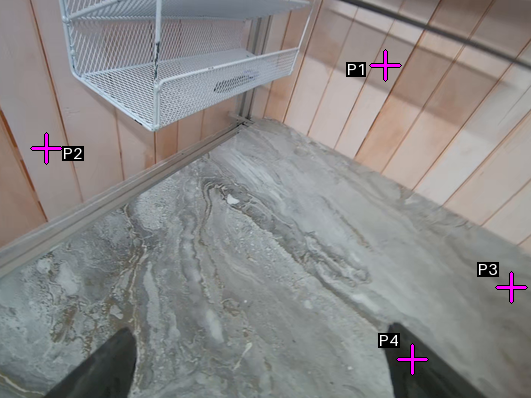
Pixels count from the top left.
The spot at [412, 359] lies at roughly 7.9 cm from the camera.
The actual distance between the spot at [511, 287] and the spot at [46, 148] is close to 70.2 cm.
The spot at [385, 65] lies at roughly 48.3 cm from the camera.
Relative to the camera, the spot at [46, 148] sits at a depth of 29.9 cm.
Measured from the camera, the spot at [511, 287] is 42.2 cm away.
